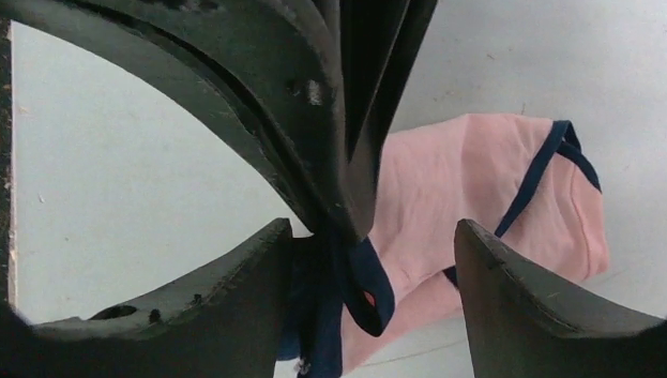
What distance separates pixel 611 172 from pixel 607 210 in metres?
0.03

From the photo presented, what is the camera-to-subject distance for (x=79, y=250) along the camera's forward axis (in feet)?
0.55

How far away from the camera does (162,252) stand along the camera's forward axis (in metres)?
0.18

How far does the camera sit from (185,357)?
0.228 feet

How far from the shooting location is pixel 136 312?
0.08 metres

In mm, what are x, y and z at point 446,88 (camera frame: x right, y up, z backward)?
(61, 54, -240)

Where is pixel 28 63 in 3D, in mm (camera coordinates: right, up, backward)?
(-103, 43, -163)

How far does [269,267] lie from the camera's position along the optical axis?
0.12m

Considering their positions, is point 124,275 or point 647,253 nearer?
point 124,275

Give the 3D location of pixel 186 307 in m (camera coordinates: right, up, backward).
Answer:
(-0.024, -0.020, -0.080)

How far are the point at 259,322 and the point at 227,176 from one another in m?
0.09

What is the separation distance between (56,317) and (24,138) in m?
0.06

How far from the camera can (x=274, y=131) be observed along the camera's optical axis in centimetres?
9.8

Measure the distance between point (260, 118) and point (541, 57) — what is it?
0.792 feet

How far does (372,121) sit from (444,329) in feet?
0.47

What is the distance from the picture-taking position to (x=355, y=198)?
0.414 feet

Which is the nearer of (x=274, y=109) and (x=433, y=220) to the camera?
(x=274, y=109)

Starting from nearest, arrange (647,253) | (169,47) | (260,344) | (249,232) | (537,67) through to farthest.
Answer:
(169,47) < (260,344) < (249,232) < (537,67) < (647,253)

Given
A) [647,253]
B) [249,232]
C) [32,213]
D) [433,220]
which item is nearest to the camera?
[32,213]

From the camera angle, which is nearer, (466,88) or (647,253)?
(466,88)

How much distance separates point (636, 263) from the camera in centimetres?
30.2

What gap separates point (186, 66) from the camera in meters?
0.08

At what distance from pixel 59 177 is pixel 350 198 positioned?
107mm
